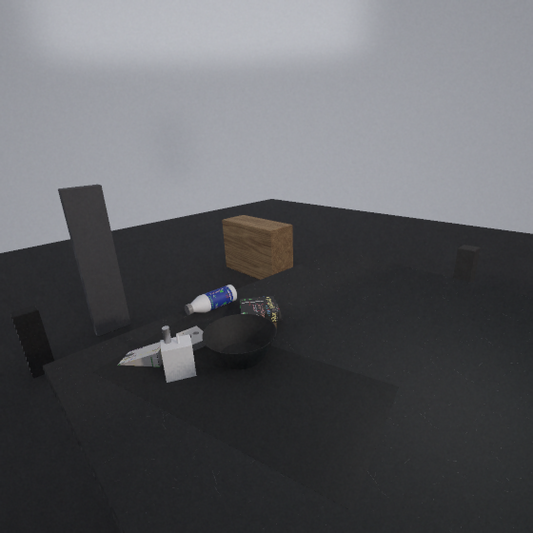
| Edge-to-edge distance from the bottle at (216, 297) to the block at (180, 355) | 20.8 cm |
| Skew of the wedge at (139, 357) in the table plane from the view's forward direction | 81 degrees |
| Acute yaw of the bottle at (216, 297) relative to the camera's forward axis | 49 degrees |
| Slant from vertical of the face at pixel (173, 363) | 0 degrees |
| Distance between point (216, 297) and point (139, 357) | 29.1 cm |
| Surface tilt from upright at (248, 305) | 80 degrees |
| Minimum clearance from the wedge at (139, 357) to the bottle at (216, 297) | 15.8 cm |
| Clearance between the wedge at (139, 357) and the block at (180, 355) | 2.0 cm |
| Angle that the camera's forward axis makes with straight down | 69 degrees |
